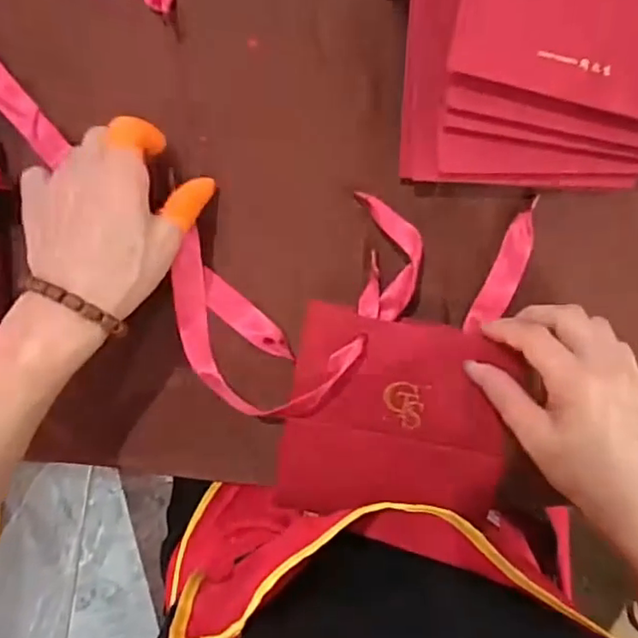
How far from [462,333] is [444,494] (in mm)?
108

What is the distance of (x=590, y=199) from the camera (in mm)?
390

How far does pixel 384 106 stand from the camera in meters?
0.36

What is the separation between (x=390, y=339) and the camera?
1.140ft

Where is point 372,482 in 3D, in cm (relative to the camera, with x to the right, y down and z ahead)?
(3.6, 10.5, 37.4)

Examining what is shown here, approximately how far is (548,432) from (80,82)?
348 millimetres

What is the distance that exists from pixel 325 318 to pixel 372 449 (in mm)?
91

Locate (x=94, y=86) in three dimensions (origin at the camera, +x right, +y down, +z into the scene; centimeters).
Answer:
(-13.9, -14.6, 37.0)

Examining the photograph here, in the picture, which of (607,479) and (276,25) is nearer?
(607,479)

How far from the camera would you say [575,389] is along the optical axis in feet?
0.97

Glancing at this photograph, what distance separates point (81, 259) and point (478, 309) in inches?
9.14

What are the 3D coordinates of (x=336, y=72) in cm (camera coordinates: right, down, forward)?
(1.3, -15.8, 36.6)

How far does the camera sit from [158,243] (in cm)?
32.0

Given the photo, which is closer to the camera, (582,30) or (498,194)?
(582,30)

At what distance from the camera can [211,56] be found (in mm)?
369

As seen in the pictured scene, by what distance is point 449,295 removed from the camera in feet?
1.25

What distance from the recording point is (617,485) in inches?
11.34

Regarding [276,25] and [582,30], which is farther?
[276,25]

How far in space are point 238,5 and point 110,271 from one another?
0.632ft

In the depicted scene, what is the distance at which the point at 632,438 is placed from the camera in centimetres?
29.4

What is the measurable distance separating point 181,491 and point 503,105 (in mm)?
405
